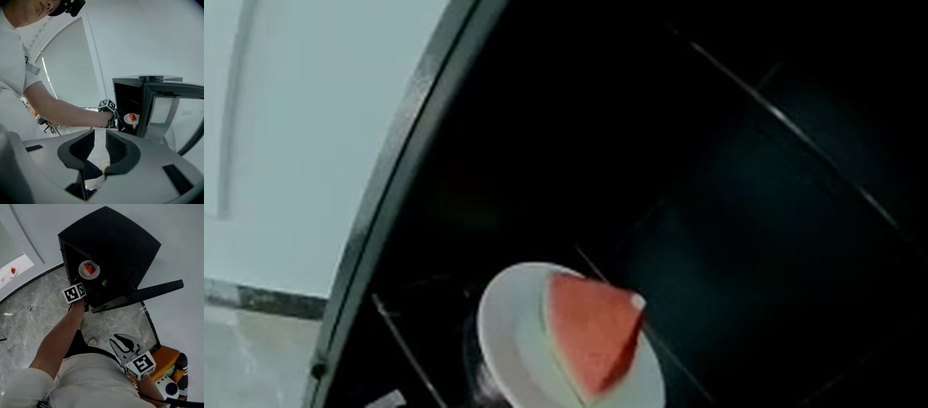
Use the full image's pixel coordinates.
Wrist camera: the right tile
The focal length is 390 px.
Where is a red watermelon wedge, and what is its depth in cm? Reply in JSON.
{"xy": [594, 328], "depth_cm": 24.9}
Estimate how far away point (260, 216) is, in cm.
59.4
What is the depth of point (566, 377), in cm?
24.5
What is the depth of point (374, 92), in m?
0.531
